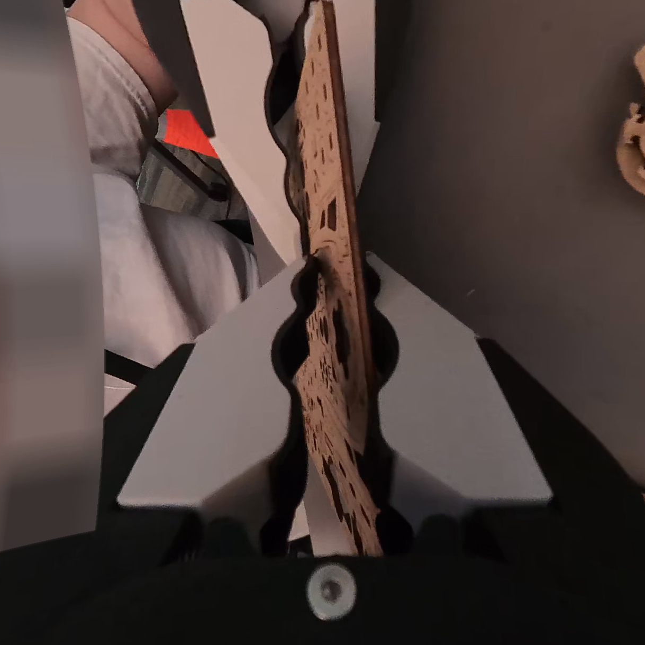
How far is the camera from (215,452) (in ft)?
0.24

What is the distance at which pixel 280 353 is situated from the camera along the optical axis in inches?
3.77

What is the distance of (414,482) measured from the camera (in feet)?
0.23

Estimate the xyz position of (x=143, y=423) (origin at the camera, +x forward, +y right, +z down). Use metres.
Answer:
(0.079, -0.032, 0.018)

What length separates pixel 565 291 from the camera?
0.440 feet

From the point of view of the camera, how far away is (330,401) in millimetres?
147

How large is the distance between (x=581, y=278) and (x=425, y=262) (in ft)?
0.22

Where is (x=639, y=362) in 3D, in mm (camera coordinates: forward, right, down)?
(119, 91, 11)

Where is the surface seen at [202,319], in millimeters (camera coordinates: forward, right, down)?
(353, -97, -4)

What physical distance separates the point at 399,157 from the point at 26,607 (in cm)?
18.8

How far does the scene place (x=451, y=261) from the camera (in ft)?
0.56

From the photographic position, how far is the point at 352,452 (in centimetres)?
12.8

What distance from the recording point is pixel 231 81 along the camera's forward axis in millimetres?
137

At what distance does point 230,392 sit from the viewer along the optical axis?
8.4cm
